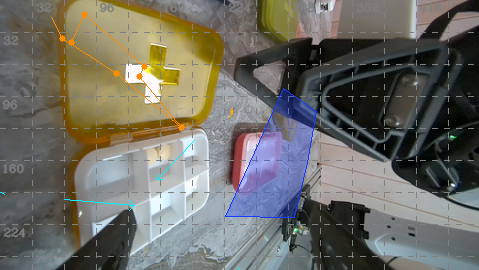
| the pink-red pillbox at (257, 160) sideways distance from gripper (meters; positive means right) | +0.043 |
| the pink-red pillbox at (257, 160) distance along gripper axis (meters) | 0.106 |
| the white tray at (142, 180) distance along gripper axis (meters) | 0.024 |
